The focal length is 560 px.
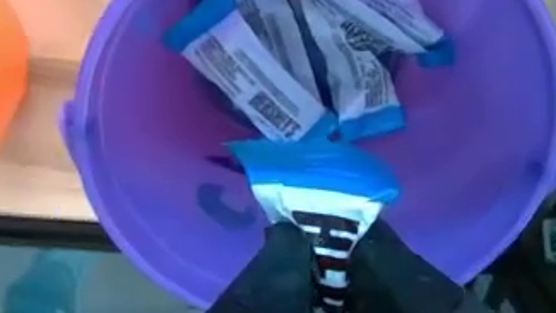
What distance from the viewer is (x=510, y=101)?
0.617ft

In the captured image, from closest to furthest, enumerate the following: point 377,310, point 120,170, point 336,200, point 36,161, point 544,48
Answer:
1. point 377,310
2. point 336,200
3. point 544,48
4. point 120,170
5. point 36,161

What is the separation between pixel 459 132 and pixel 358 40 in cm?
5.8

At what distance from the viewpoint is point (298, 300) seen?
0.243ft

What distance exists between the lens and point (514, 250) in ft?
1.04

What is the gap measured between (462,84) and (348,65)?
50 mm

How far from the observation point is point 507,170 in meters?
0.19

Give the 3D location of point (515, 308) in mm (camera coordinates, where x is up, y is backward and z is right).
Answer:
(-86, -311, 134)

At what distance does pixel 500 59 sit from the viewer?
187 mm

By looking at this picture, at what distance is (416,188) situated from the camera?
23.4 cm

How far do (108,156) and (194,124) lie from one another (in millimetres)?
65

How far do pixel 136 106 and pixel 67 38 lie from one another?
0.316 ft

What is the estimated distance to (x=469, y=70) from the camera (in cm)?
21.0

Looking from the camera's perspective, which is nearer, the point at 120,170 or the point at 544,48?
the point at 544,48

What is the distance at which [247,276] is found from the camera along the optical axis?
82 mm

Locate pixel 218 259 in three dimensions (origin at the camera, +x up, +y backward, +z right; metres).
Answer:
(-0.038, -0.209, -0.022)

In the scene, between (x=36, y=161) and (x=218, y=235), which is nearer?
(x=218, y=235)

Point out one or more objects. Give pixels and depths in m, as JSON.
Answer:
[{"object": "round purple plastic basket", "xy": [529, 101], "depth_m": 0.178}]
